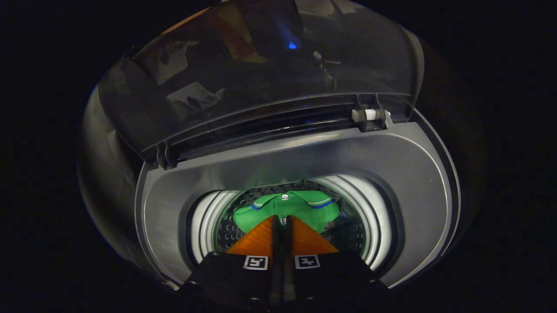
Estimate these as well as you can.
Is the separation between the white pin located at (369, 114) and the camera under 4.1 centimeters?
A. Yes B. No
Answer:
B
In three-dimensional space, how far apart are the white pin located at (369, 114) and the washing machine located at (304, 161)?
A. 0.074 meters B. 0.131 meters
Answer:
A
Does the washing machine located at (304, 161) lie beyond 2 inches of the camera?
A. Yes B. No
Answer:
A
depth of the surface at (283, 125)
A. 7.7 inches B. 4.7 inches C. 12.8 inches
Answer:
B
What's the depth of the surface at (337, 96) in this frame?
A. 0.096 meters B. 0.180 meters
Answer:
A
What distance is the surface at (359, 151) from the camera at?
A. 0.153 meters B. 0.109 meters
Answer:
B
